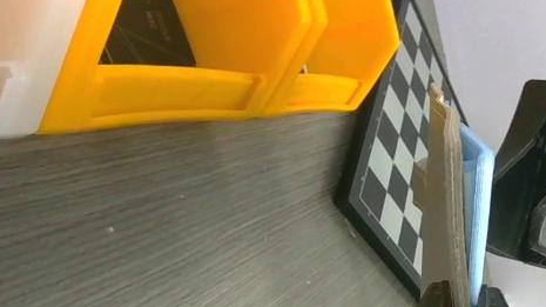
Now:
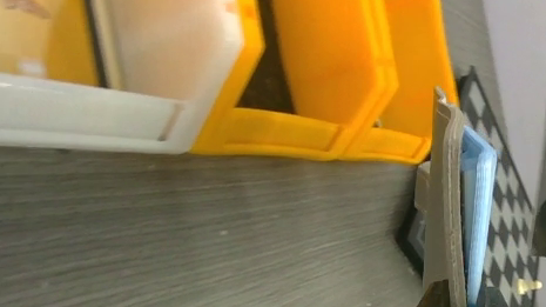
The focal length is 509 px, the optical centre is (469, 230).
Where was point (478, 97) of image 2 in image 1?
[415, 20]
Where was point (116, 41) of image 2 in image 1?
out of view
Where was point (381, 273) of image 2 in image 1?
[319, 243]
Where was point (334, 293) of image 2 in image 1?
[266, 278]
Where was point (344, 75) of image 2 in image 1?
[256, 8]
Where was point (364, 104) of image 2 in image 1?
[286, 46]
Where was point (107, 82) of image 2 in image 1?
out of view
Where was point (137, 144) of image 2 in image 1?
out of view
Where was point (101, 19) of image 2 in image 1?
out of view
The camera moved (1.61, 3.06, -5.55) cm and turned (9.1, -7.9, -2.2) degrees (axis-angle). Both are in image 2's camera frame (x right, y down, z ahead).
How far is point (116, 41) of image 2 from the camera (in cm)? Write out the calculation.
Same point in image 1: out of view, so can't triangulate
Estimated depth ≈ 25.4 cm
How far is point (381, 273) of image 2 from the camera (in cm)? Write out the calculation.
Same point in image 1: (319, 243)
Lens distortion: small
Corrected for the turn = (319, 243) rotated by (-9.1, 7.9, 2.2) degrees = (389, 319)
Disparity in y = 319 - 273 = 46 px
Pixels from centre = 319 - 230 = 89 px
Depth = (focal length × move down - pixels from centre × move ahead) / disparity = (509 × 3.06 - 89 × (-5.55)) / 46 = (1557.54 - (-493.95)) / 46 = 2051.49 / 46 = 44.6 cm
